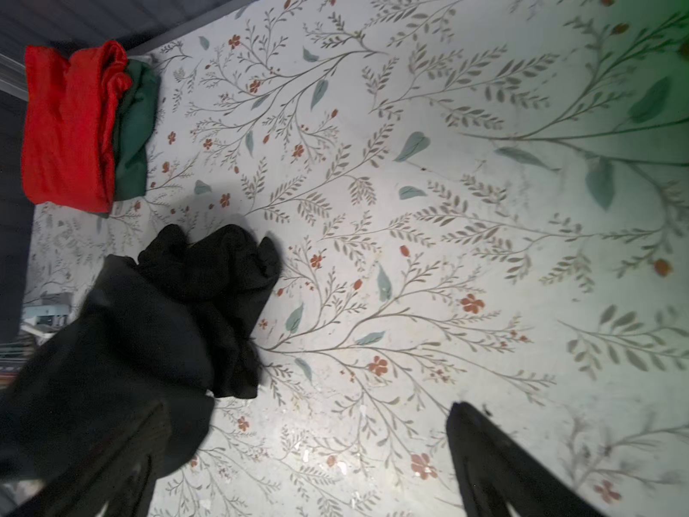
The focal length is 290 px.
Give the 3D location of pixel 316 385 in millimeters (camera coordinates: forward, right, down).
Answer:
(278, -28, 114)

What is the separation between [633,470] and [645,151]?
188 mm

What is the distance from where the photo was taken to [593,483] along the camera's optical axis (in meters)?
0.210

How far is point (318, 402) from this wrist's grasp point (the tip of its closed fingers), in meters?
0.198

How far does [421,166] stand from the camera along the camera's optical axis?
26.2 cm

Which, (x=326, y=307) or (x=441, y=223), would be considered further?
(x=326, y=307)

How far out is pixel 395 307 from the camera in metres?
0.260

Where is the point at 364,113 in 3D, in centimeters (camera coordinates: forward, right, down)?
(28.3, 1.8, -13.2)

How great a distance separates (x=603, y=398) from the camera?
211 mm

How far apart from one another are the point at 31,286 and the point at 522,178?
0.782m

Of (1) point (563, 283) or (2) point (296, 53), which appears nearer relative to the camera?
(1) point (563, 283)

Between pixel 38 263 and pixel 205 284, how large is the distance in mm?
471

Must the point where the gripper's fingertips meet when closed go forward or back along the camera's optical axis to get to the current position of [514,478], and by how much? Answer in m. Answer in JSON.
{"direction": "back", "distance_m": 0.023}

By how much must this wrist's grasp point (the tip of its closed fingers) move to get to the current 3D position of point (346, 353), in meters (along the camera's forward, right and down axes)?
(0.176, 0.013, 0.033)

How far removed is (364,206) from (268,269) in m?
0.110

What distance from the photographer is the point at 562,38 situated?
234mm

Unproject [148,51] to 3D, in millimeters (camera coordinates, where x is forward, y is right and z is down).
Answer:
(412, -306, -303)

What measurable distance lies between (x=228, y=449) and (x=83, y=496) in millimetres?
299

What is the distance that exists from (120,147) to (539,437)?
54.5 cm

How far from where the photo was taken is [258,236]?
1.038 ft

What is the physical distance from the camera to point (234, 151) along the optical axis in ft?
1.105

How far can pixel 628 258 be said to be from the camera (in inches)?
8.38

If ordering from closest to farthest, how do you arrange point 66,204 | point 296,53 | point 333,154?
point 333,154, point 296,53, point 66,204

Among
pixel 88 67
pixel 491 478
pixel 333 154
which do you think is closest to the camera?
pixel 491 478

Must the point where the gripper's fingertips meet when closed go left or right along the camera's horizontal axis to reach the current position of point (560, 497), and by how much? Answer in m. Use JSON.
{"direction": "right", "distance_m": 0.056}

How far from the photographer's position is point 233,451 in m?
0.304
